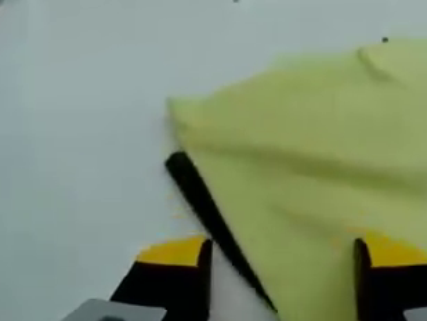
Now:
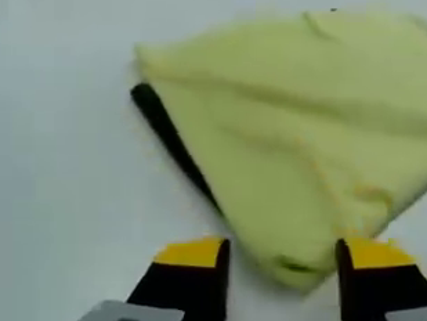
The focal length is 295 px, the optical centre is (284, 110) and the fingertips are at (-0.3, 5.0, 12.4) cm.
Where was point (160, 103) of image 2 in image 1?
[200, 178]
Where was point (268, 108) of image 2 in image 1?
[327, 187]
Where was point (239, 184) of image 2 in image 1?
[297, 285]
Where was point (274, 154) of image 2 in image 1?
[332, 241]
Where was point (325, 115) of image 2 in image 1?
[389, 187]
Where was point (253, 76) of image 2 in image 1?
[306, 143]
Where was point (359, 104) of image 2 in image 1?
[425, 169]
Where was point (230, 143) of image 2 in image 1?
[284, 234]
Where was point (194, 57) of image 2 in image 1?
[234, 115]
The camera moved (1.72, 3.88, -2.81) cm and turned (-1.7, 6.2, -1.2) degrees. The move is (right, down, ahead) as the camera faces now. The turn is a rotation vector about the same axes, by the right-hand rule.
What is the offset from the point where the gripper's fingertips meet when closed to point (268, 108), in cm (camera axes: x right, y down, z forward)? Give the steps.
In image 1: (327, 187)
Lens distortion: small
With the camera's turn undone = (327, 187) rotated by (1.7, -6.2, 1.2) degrees = (293, 178)
Shift in y = 178 - 108 = 70 px
Pixels from centre = 178 - 110 = 68 px
Depth = (focal length · move down - pixels from centre · move ahead) / shift = (295 · 3.88 - 68 · (-2.81)) / 70 = (1144.6 - (-191.08)) / 70 = 1335.68 / 70 = 19.1 cm
Right of the camera = (x - centre x) · depth / focal length = (268 - 284) · 19.1 / 295 = -1.0 cm
Down from the camera = (y - centre y) · depth / focal length = (108 - 110) · 19.1 / 295 = -0.1 cm
From the fingertips = (right, down, depth) - fingertips = (-1.0, -0.1, 19.1) - (-0.3, 5.0, 12.4) = (-0.7, -5.1, 6.7) cm
If I closed now, would that point be between the fingertips? no
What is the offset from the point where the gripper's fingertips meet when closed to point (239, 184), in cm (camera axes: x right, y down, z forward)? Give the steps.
In image 1: (297, 285)
Lens distortion: too large to triangulate
Estimated depth ≈ 14.6 cm
Right of the camera ≈ -2.3 cm
Down from the camera ≈ 3.8 cm
From the fingertips = (right, down, depth) - fingertips = (-2.3, 3.8, 14.6) - (-0.3, 5.0, 12.4) = (-2.0, -1.2, 2.2) cm
If I closed now, would that point be between the fingertips? no
